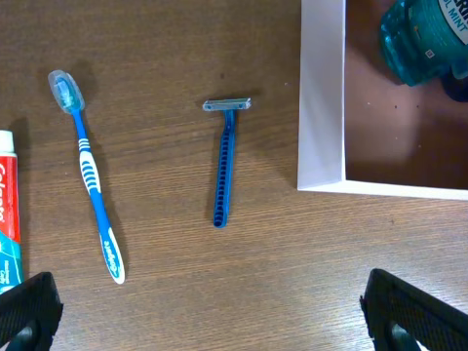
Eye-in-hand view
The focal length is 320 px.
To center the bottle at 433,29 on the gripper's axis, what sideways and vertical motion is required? 17.3 cm to the right; 6.7 cm up
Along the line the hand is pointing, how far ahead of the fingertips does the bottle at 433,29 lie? ~20.2 cm
